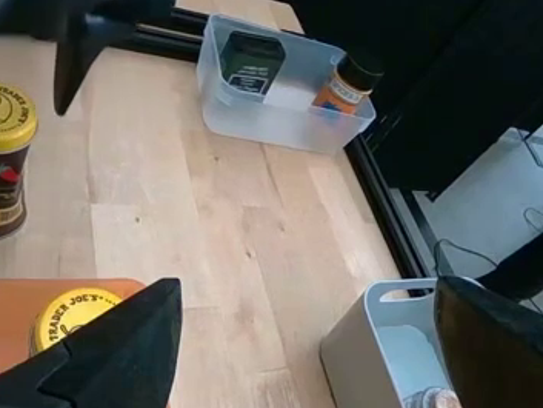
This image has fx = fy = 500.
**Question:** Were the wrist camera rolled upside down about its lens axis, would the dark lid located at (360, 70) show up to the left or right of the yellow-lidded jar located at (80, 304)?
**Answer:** Left.

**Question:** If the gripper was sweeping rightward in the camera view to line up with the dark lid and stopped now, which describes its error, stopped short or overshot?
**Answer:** Stopped short.

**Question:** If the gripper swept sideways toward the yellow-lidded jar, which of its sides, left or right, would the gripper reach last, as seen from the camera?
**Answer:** Left.

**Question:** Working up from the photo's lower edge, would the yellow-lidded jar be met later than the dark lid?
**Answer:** No.

